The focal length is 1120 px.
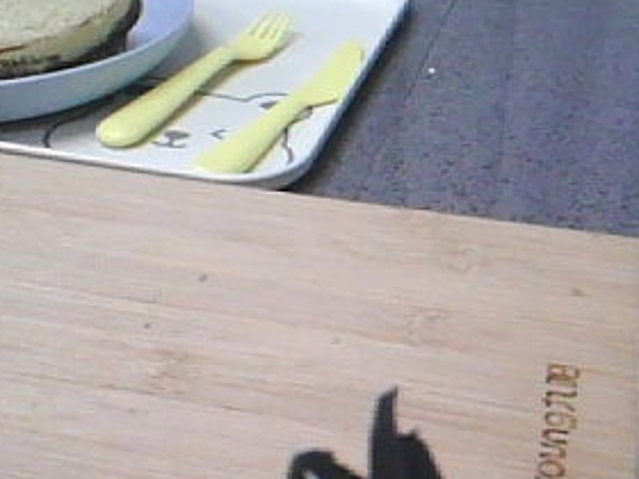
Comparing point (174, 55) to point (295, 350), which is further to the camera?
point (174, 55)

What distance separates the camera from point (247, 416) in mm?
333

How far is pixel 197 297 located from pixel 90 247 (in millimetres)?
53

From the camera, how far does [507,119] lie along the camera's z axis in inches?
21.37

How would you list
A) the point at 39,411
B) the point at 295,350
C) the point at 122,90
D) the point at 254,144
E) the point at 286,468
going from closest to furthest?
1. the point at 286,468
2. the point at 39,411
3. the point at 295,350
4. the point at 254,144
5. the point at 122,90

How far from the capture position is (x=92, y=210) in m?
0.434

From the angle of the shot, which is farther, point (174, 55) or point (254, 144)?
point (174, 55)

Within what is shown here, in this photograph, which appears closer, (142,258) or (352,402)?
(352,402)

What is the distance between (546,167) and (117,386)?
0.238 meters

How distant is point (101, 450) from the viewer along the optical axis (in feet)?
1.054

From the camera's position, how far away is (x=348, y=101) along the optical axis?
0.535 metres

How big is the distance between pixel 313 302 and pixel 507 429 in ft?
0.283

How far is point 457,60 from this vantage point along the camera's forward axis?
606 millimetres

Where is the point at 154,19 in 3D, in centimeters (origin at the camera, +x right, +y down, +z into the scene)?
(-8.9, -11.8, 60.4)

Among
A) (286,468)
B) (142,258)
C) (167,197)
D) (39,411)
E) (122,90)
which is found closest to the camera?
(286,468)

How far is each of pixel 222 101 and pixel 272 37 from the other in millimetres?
73

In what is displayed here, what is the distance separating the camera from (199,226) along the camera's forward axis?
1.392 ft

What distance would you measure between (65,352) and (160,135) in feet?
0.590

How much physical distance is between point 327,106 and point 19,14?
14.6 centimetres

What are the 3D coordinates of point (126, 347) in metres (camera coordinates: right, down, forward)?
(-0.062, 0.035, 0.361)

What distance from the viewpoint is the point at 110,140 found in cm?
50.5

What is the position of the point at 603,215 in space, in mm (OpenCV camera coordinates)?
(118, -10, 464)

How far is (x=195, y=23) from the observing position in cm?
63.8
